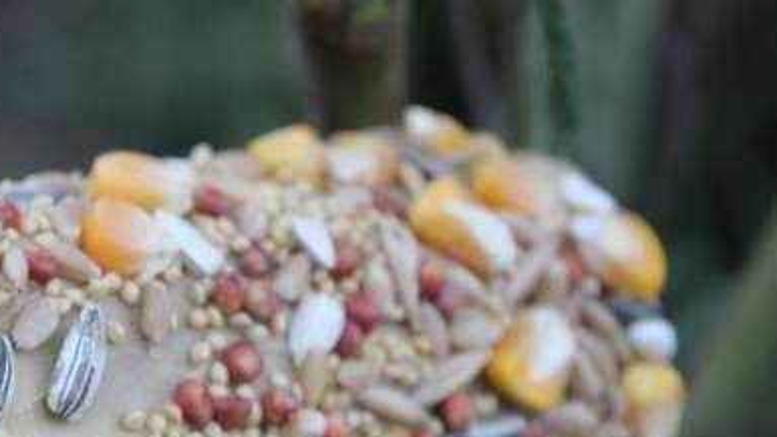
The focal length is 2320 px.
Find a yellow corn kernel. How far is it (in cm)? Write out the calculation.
Pixel: (534, 359)
Edges: (518, 403), (552, 309)
Apparent size = √((552 - 518)² + (403 - 309)²) = 100 px
True size ≈ 1.0 cm
Distance from the camera = focal length × true size / apparent size = 2320 × 1.0 / 100 = 23.2 cm
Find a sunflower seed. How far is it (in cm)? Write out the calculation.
Pixel: (79, 367)
Edges: (63, 417), (95, 307)
Apparent size = √((95 - 63)² + (417 - 307)²) = 115 px
True size ≈ 1.0 cm
Distance from the camera = focal length × true size / apparent size = 2320 × 1.0 / 115 = 20.2 cm
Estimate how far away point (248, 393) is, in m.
0.219
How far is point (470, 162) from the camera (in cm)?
24.7
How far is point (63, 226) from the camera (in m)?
0.217
